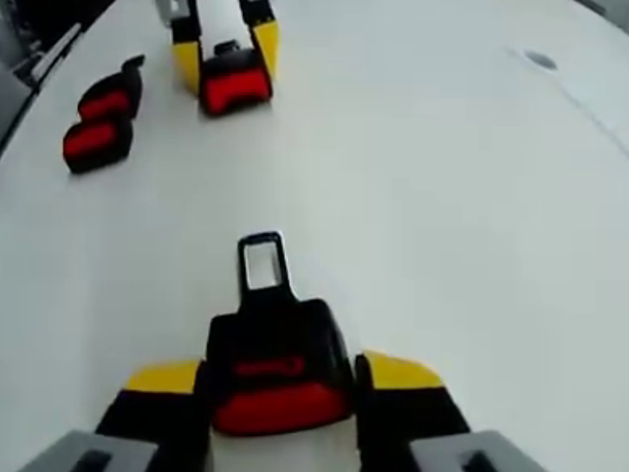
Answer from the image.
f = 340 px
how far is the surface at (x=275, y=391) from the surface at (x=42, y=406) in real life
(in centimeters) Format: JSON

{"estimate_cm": 12.3}

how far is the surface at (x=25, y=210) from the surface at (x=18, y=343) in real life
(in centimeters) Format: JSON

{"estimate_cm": 11.4}

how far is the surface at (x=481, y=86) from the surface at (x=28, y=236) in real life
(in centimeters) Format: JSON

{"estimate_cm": 37.1}

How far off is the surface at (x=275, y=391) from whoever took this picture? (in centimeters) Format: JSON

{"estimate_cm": 10.1}

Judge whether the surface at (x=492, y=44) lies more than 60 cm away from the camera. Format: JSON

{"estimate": false}

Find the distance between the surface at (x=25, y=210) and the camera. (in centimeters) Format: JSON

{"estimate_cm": 18.8}

